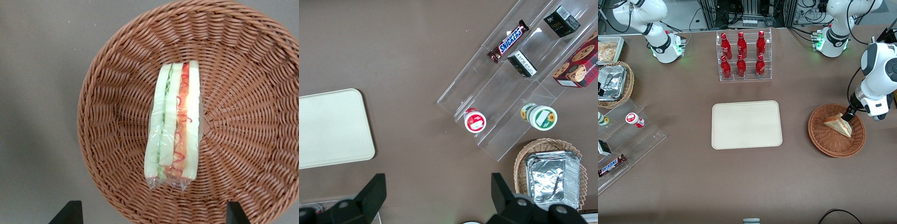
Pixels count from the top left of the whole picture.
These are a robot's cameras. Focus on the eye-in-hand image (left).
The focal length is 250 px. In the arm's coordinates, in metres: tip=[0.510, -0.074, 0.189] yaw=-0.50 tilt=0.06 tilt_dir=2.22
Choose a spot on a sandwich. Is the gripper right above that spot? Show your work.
Sandwich: pixel (174, 124)
Spot straight below the gripper: (164, 174)
Error right in the picture: about 0.008 m
Error up in the picture: about 0.043 m
Picture right, in the arm's axes = (cos(yaw), sin(yaw)) = (cos(-0.50), sin(-0.50)) = (0.878, -0.479)
Picture up, in the arm's axes = (-sin(yaw), cos(yaw)) = (0.479, 0.878)
Move = error right * picture right + error up * picture up = 0.008 * (0.878, -0.479) + 0.043 * (0.479, 0.878) = (0.028, 0.034) m
Target = tip + move = (0.510, -0.074) + (0.028, 0.034) = (0.538, -0.040) m
Distance to move = sqrt(0.028^2 + 0.034^2) = 0.044 m
Lined up (within 0.02 m)? 0.044 >= 0.02, so no
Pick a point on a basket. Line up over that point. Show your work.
Basket: pixel (267, 112)
Spot straight below the gripper: (164, 174)
Error right in the picture: about 0.126 m
Error up in the picture: about 0.048 m
Picture right, in the arm's axes = (cos(yaw), sin(yaw)) = (cos(-0.50), sin(-0.50)) = (0.878, -0.479)
Picture up, in the arm's axes = (-sin(yaw), cos(yaw)) = (0.479, 0.878)
Move = error right * picture right + error up * picture up = 0.126 * (0.878, -0.479) + 0.048 * (0.479, 0.878) = (0.134, -0.018) m
Target = tip + move = (0.510, -0.074) + (0.134, -0.018) = (0.644, -0.092) m
Distance to move = sqrt(0.134^2 + (-0.018)^2) = 0.135 m
Lined up to begin with (within 0.02 m)? 0.135 >= 0.02, so no
